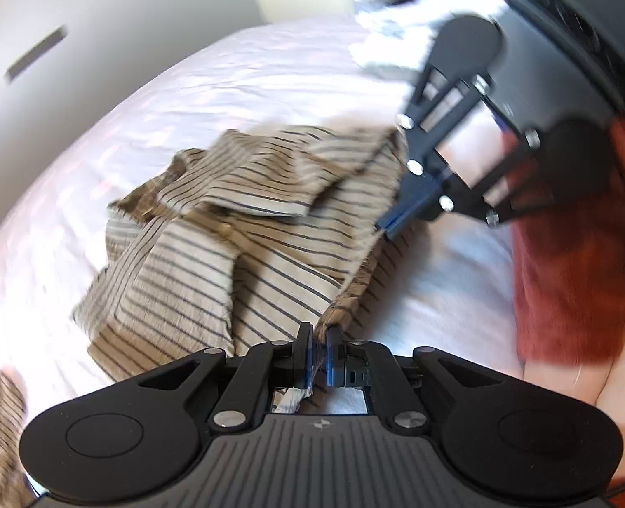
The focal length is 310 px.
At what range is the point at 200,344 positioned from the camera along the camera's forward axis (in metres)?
0.212

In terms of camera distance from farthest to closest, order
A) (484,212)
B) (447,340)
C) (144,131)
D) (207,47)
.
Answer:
1. (207,47)
2. (144,131)
3. (447,340)
4. (484,212)

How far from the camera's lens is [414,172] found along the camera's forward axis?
0.544 ft

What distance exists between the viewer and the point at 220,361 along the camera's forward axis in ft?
0.297

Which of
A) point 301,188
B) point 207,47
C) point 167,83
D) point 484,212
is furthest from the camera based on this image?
point 207,47

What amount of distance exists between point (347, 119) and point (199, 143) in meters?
0.248

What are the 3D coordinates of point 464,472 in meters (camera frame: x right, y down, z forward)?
(0.026, 0.038, 0.038)

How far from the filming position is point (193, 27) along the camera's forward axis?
1591mm

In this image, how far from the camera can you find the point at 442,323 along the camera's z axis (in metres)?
0.216

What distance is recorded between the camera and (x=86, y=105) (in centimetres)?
131.3

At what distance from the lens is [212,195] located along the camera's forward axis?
27.7 centimetres

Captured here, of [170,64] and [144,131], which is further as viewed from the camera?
[170,64]

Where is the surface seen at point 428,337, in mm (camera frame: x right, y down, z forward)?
(87, 63, 212)

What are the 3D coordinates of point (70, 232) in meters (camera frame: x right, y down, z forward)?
(-0.436, -0.039, 0.423)

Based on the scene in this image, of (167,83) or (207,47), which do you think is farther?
(207,47)

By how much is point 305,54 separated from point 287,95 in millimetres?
247

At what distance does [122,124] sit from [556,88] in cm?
97.2

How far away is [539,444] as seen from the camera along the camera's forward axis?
39mm

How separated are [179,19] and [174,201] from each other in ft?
6.805

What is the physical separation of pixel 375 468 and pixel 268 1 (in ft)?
8.902

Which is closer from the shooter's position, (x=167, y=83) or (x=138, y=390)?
(x=138, y=390)

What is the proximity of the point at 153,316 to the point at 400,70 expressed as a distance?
1.633 ft

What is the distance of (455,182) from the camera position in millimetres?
154
